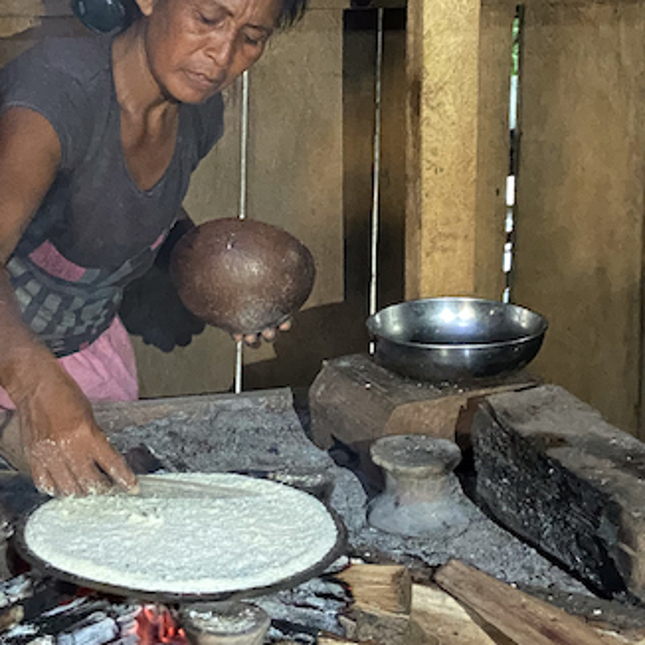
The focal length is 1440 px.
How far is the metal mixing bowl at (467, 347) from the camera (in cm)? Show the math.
Endpoints: (367, 327), (547, 327)
True size ≈ 35.5 cm
Apparent size = 547 − 367 = 180 px
Distance = focal length × true size ÷ apparent size = 1440 × 35.5 ÷ 180 = 284.0 cm
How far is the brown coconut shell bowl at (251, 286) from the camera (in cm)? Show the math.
Endpoints: (169, 275), (315, 275)
True size ≈ 33.3 cm
Apparent size = 315 − 169 = 146 px
Distance = focal length × true size ÷ apparent size = 1440 × 33.3 ÷ 146 = 328.4 cm
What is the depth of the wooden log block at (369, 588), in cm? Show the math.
Endpoints: (335, 579), (412, 585)
True size ≈ 11.2 cm
Apparent size = √((412 − 335)² + (585 − 579)²) = 77 px
Distance = focal length × true size ÷ apparent size = 1440 × 11.2 ÷ 77 = 209.5 cm
